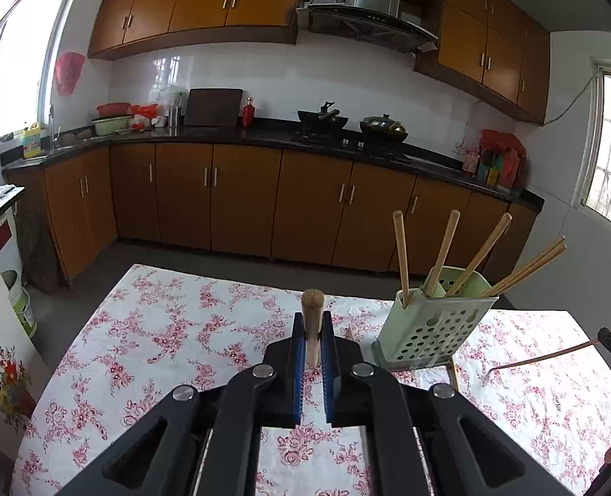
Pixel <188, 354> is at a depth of 29.4 cm.
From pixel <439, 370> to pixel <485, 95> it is 207.2 cm.
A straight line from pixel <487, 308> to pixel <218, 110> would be 191.3 cm long.
